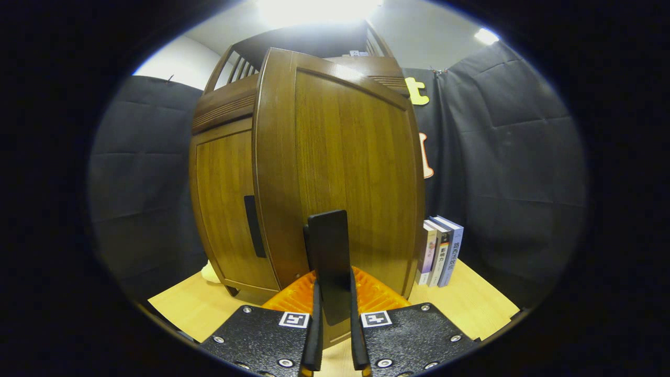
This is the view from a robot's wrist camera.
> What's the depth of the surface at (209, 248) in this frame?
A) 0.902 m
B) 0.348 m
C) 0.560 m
B
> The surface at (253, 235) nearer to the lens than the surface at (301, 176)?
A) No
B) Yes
A
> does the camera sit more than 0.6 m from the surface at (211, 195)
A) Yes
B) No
B
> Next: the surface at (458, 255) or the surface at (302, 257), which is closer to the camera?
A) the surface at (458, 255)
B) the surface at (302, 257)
B
